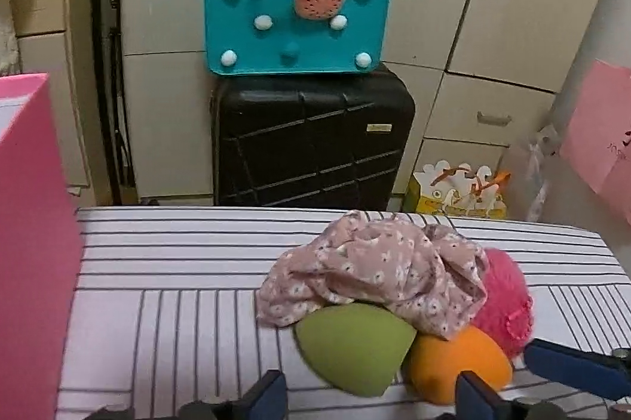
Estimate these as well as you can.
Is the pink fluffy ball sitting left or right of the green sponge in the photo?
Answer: Right
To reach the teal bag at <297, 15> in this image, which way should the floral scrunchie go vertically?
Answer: Up
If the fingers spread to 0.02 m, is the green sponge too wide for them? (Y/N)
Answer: Y
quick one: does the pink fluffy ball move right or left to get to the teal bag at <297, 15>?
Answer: Left
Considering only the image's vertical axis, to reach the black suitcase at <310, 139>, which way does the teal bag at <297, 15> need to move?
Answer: Down
